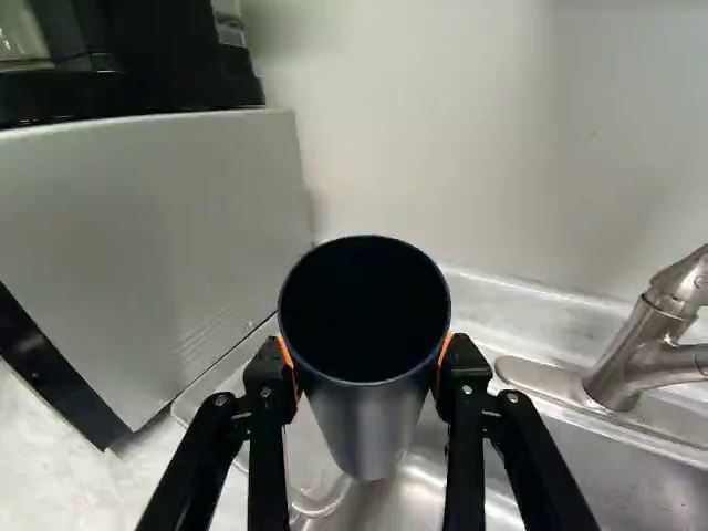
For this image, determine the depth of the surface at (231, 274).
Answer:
356 millimetres.
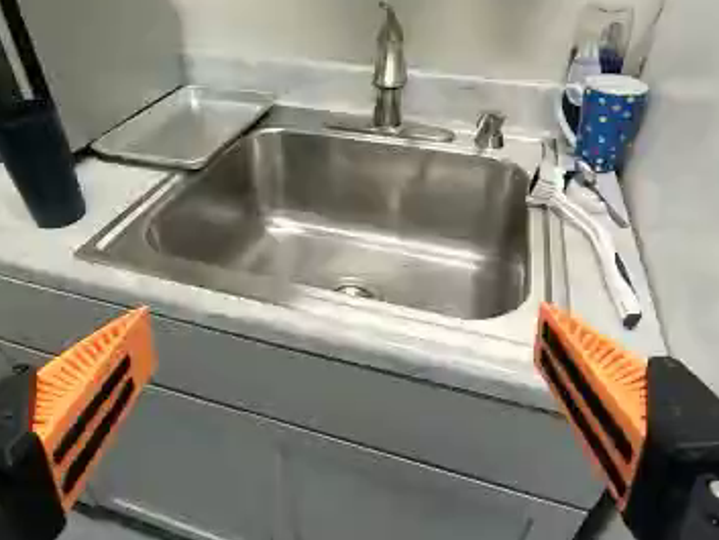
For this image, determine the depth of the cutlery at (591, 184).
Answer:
793 millimetres.
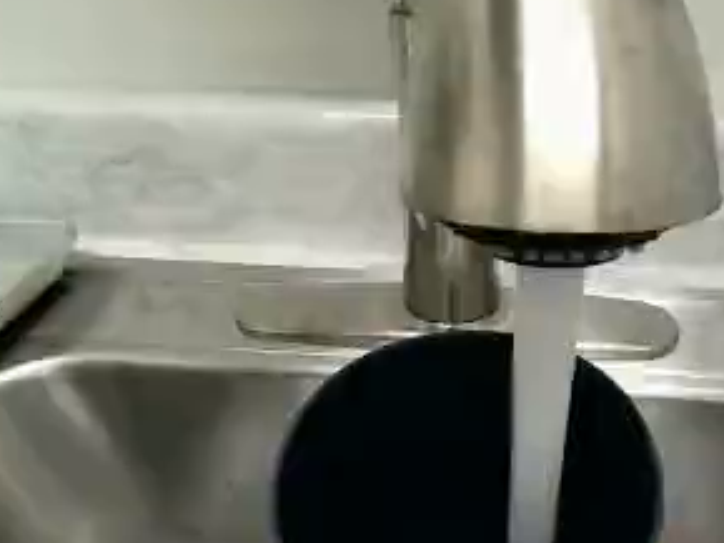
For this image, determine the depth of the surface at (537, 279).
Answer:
104 millimetres.
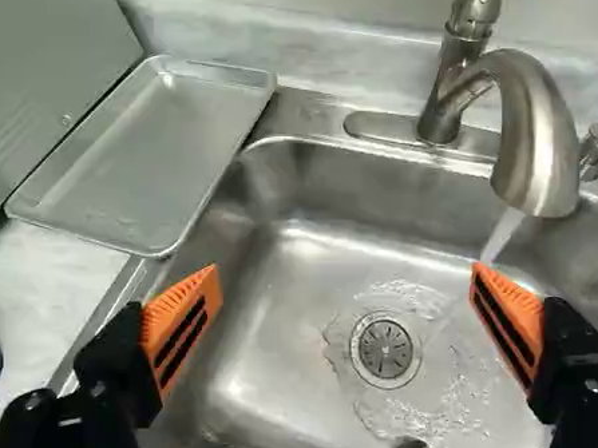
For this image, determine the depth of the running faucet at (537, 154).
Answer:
175 millimetres.
